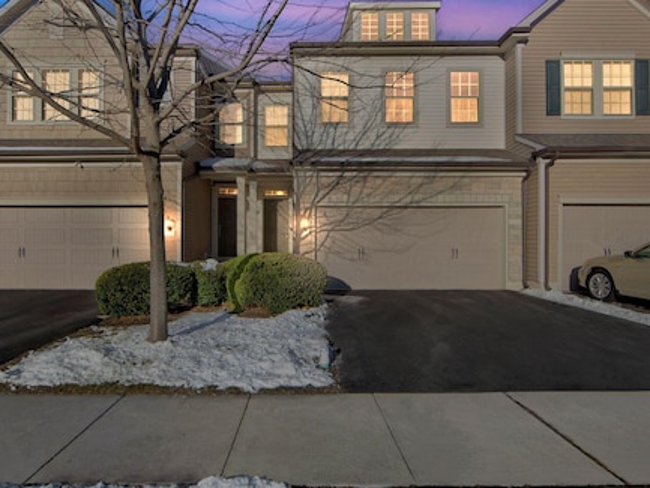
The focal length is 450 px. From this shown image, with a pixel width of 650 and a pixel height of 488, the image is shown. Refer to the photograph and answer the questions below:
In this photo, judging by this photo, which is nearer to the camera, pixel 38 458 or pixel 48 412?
pixel 38 458

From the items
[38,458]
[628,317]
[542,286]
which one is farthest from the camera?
[542,286]

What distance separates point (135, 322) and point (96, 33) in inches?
370

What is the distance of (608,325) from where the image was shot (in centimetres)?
791

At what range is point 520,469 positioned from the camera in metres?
3.25

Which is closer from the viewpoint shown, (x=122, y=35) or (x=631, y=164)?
(x=122, y=35)

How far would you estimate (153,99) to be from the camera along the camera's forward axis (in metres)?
6.03

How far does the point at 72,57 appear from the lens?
12.1m

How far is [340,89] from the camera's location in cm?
1306

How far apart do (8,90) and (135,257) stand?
6139 millimetres

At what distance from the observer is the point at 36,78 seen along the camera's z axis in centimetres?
1193

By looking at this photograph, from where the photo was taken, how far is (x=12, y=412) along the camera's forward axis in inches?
156

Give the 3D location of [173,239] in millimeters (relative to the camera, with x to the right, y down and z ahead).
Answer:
(-3903, -113, 11118)

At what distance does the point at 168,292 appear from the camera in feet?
27.1

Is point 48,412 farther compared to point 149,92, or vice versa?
point 149,92

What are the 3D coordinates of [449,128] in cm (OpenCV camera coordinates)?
(349, -328, 1301)

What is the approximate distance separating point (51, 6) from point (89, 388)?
11.9 m

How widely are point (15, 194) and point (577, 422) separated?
41.5 ft

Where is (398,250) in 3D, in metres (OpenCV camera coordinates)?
(1.89, 0.16, 11.86)

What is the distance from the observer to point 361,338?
22.6 ft

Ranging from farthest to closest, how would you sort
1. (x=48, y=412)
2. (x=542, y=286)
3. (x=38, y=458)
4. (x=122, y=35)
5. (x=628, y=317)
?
(x=542, y=286)
(x=628, y=317)
(x=122, y=35)
(x=48, y=412)
(x=38, y=458)

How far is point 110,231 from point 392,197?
742 cm

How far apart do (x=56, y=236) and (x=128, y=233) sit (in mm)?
1909
